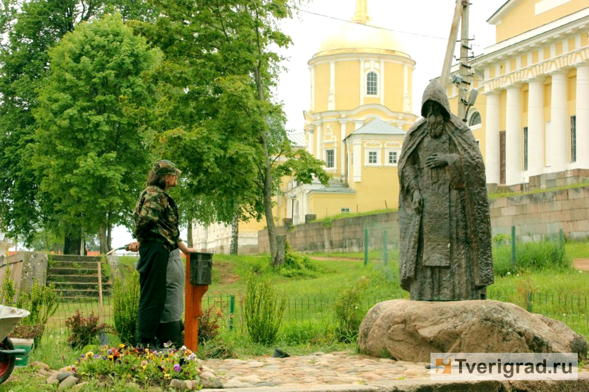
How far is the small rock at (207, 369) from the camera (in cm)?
753.1
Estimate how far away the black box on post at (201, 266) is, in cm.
876.6
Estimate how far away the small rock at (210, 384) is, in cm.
687.5
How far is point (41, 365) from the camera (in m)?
7.977
